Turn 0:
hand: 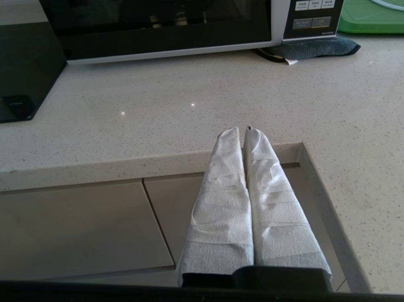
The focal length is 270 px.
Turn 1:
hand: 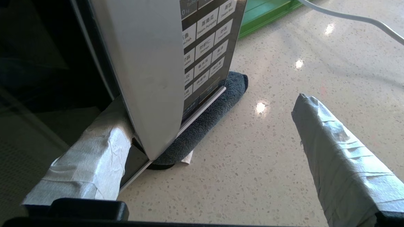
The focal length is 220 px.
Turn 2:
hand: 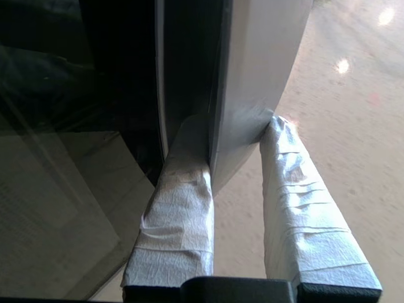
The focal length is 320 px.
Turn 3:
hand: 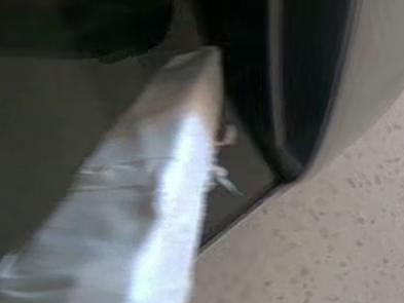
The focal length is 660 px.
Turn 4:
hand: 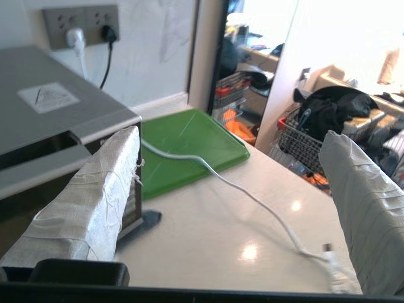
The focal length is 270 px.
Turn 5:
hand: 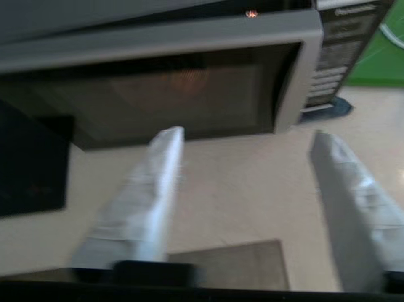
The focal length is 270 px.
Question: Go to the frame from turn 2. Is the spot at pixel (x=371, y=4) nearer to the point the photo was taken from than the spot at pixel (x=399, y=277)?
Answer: Nope.

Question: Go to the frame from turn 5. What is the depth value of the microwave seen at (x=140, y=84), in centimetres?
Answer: About 34.7 cm.

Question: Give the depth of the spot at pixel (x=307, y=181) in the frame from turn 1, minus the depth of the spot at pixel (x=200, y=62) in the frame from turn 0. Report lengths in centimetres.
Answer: -25.6 cm.

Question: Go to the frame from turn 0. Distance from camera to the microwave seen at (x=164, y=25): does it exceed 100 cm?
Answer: Nope.

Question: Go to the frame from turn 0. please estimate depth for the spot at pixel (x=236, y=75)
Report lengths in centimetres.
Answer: About 45.8 cm.

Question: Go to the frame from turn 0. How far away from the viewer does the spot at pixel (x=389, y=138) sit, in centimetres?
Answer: About 32.6 cm.

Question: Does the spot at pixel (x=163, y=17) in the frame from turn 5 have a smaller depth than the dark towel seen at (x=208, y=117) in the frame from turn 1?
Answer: Nope.

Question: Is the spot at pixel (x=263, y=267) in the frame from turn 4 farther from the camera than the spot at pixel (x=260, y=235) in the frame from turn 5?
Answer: Yep.

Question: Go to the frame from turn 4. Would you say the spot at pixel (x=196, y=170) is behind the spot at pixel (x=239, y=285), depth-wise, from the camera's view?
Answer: Yep.

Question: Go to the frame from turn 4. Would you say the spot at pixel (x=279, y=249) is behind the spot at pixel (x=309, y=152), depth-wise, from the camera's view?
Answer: Nope.

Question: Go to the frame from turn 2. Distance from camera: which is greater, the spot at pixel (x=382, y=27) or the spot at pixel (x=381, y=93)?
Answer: The spot at pixel (x=382, y=27).

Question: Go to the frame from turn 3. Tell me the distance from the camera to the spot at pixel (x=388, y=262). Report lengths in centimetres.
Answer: About 24.9 cm.

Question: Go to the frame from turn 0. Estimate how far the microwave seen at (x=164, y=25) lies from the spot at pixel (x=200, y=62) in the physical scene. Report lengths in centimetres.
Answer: About 9.1 cm.

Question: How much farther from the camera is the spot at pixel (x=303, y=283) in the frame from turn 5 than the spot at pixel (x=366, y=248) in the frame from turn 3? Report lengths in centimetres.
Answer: 18.7 cm.

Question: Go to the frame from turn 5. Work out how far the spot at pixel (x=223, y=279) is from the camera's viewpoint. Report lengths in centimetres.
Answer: About 46.2 cm.

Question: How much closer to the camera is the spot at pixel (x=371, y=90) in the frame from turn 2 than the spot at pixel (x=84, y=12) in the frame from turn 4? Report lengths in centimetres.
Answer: 26.4 cm.

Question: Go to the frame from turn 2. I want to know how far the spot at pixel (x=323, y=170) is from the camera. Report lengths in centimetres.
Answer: About 27.2 cm.

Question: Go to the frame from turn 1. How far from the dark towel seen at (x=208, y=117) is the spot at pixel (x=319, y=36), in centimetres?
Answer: About 27.5 cm.

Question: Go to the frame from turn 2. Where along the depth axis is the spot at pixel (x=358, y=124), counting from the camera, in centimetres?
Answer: About 30.0 cm.

